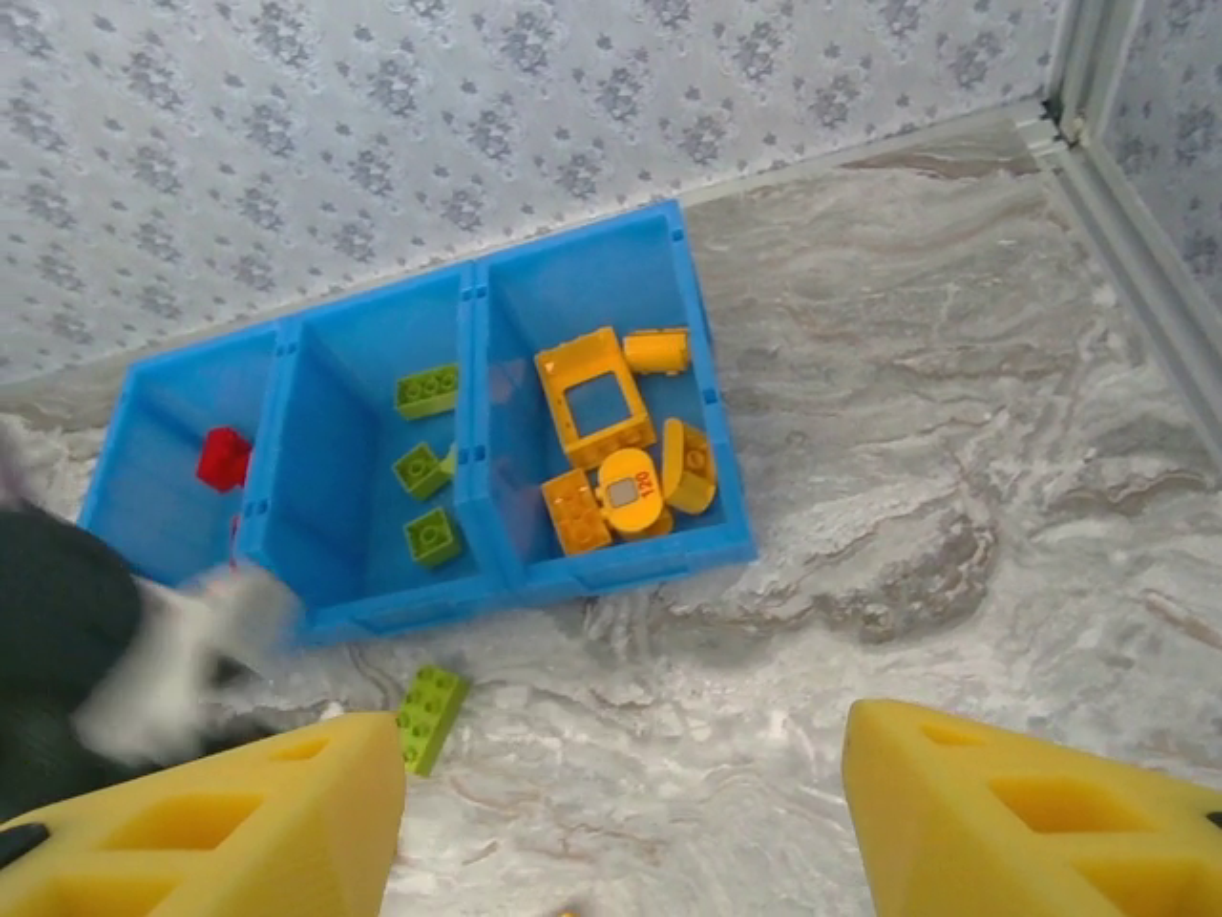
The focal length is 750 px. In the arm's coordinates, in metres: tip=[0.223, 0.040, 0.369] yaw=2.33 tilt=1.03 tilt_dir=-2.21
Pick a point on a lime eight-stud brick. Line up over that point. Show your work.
Lime eight-stud brick: pixel (434, 698)
Where the gripper would land: (819, 883)
Error right in the image ≈ -0.222 m
Error up in the image ≈ 0.110 m
Image right, in the arm's axes = (cos(yaw), sin(yaw)) = (cos(2.33), sin(2.33)) = (-0.688, 0.725)
Image up, in the arm's axes = (-sin(yaw), cos(yaw)) = (-0.725, -0.688)
Move = error right × image right + error up × image up = -0.222 × (-0.688, 0.725) + 0.110 × (-0.725, -0.688) = (0.073, -0.237) m
Goal = tip + move = (0.223, 0.040) + (0.073, -0.237) = (0.296, -0.197) m
Distance to move = √(0.073² + (-0.237)²) = 0.248 m
Already lined up (within 0.02 m)? 0.248 ≥ 0.02, so no
